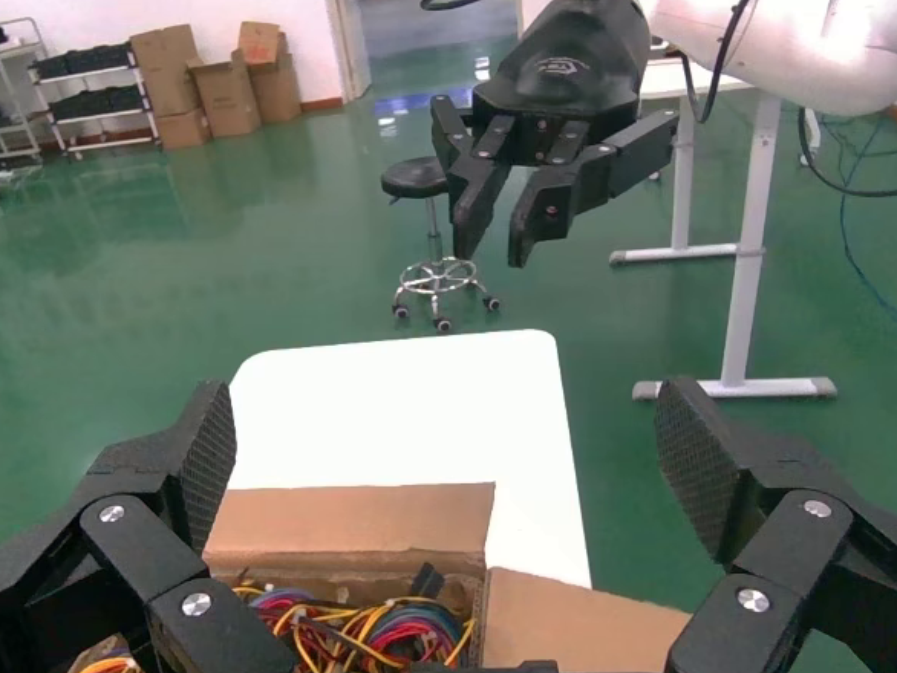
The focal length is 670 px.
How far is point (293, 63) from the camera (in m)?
5.40
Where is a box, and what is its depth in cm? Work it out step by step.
Pixel: (221, 78)
Opposite edges: (202, 103), (251, 86)
Apparent size = sqrt((251 - 202)^2 + (103 - 86)^2) = 52 px
True size: about 41.5 cm
Depth = focal length * true size / apparent size = 670 * 41.5 / 52 = 534.7 cm
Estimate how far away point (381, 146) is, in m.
4.62
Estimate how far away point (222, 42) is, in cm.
526.9
